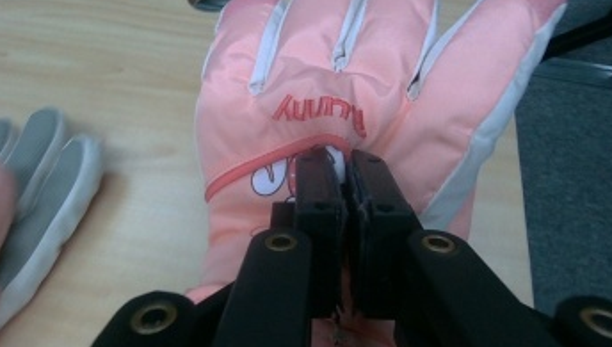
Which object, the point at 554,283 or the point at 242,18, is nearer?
the point at 242,18

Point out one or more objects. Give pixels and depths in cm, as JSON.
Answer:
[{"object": "pink glove", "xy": [367, 95], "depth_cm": 13.4}]

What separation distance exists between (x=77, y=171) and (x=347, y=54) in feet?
0.538

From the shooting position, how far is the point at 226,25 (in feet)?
0.543

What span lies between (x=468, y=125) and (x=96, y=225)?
0.211 meters

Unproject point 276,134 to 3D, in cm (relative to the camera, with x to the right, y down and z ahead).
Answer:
(-1.1, -1.4, 13.7)

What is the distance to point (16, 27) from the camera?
1.028 feet

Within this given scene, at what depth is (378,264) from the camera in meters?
0.080

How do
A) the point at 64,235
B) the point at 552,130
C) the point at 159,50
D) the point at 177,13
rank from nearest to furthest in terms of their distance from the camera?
the point at 64,235, the point at 159,50, the point at 177,13, the point at 552,130

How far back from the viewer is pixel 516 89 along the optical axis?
12.1 cm

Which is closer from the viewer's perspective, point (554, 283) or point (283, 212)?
point (283, 212)

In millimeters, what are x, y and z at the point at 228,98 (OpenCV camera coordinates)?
(-29, -28, 146)

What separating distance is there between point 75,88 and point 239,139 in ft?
0.687

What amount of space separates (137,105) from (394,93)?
0.208m

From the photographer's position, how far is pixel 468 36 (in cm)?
12.7

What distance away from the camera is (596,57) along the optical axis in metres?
1.148

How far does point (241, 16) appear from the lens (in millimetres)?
165

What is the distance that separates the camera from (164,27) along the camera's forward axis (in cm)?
31.6
